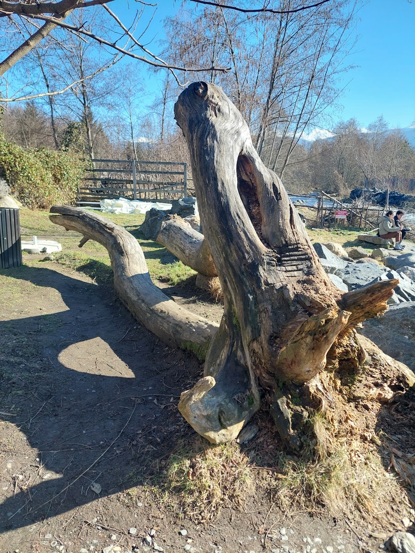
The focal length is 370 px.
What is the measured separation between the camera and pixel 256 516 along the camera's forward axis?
6.89ft

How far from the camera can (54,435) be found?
2.86 meters

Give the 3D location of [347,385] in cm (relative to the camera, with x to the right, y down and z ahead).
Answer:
(106, 82, 276)

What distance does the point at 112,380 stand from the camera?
12.1ft

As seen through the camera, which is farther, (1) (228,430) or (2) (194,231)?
(2) (194,231)

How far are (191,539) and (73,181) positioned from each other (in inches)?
606

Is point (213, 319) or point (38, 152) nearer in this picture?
point (213, 319)

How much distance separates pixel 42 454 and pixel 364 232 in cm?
1482

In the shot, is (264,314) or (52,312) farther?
(52,312)

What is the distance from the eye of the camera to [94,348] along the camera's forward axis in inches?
170

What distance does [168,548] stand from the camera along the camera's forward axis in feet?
6.40

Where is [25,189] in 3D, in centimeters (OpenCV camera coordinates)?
(-615, -294, 1238)

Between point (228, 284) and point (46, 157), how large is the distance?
13.3m

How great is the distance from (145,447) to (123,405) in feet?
2.14

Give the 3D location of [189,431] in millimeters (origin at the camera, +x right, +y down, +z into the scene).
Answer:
(-135, 1161, 2736)

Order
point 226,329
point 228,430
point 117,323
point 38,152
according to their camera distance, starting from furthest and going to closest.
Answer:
1. point 38,152
2. point 117,323
3. point 226,329
4. point 228,430

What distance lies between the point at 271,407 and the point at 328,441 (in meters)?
0.41

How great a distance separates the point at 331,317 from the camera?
85.3 inches

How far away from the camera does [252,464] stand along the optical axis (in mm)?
2367

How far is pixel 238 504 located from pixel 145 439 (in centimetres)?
91

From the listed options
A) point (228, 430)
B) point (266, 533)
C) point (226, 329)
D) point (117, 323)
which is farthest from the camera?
point (117, 323)

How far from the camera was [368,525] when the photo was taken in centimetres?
205

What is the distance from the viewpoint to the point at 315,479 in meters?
2.22
